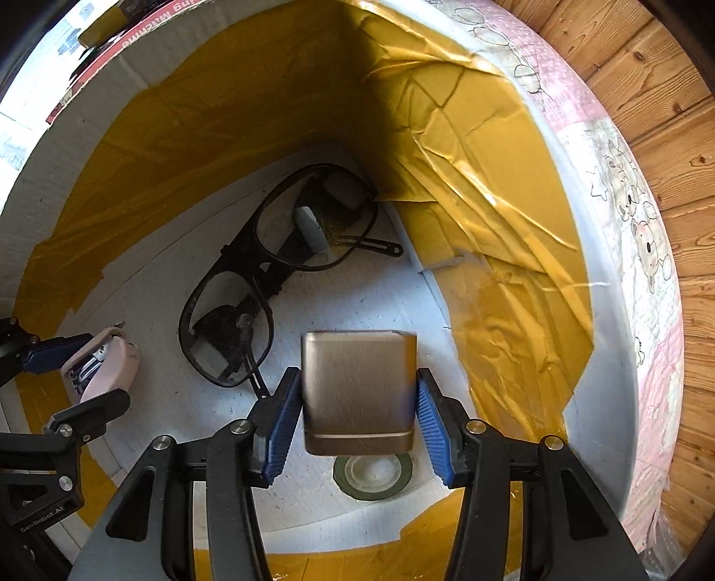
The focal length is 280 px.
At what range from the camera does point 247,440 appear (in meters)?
0.071

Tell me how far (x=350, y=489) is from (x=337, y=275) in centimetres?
13.0

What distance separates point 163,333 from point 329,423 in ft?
0.419

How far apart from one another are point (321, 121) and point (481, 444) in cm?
15.0

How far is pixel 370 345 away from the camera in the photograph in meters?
0.105

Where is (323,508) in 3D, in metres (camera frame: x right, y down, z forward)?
(-0.023, 0.141, 0.150)

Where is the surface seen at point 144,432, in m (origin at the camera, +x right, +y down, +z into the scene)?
(-0.165, 0.101, 0.148)

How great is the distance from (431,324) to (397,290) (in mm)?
27

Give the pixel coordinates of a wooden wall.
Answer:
(648, 89)

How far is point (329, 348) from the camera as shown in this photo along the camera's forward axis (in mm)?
105

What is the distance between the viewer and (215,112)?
0.079 m

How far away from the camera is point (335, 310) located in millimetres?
150

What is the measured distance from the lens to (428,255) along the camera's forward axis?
4.61 inches

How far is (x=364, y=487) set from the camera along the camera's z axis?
144mm

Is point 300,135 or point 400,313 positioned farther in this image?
point 400,313

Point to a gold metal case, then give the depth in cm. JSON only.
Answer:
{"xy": [357, 388], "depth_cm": 10.5}

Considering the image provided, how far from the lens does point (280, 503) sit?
5.89 inches

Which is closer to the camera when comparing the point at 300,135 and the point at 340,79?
the point at 340,79

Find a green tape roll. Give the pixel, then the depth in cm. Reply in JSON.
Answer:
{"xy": [372, 473], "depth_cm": 14.5}

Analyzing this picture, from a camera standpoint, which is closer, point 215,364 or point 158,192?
point 158,192
